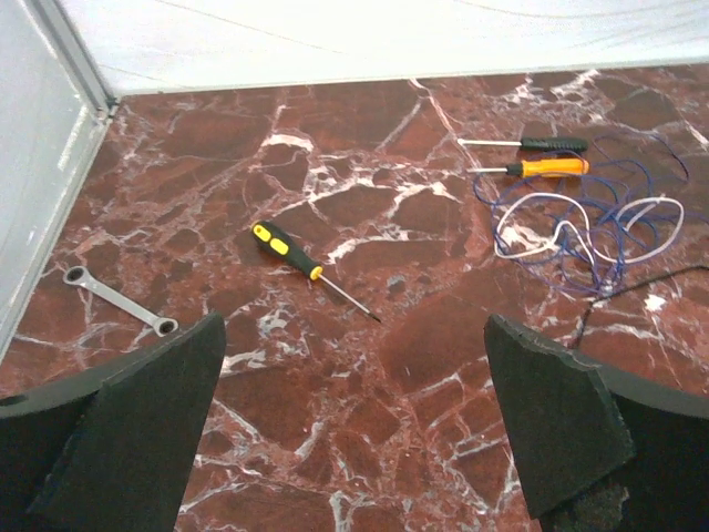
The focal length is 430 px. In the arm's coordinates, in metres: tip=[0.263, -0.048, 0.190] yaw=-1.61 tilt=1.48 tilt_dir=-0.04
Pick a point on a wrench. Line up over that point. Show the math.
Wrench: at (120, 299)
Where the gripper would land: (358, 448)
Error right in the picture ≈ -0.218 m
Error up in the picture ≈ 0.129 m
Picture right, in the arm's axes = (cos(yaw), sin(yaw)) = (cos(-1.61), sin(-1.61)) = (-0.039, -0.999)
Picture up, in the arm's axes = (-sin(yaw), cos(yaw)) = (0.999, -0.039)
Move = error right × picture right + error up × picture up = -0.218 × (-0.039, -0.999) + 0.129 × (0.999, -0.039) = (0.137, 0.213) m
Goal = tip + move = (0.263, -0.048) + (0.137, 0.213) = (0.400, 0.165) m
Length of the move = √(0.137² + 0.213²) = 0.253 m
Lined up to begin with (within 0.02 m)? 0.253 ≥ 0.02, so no
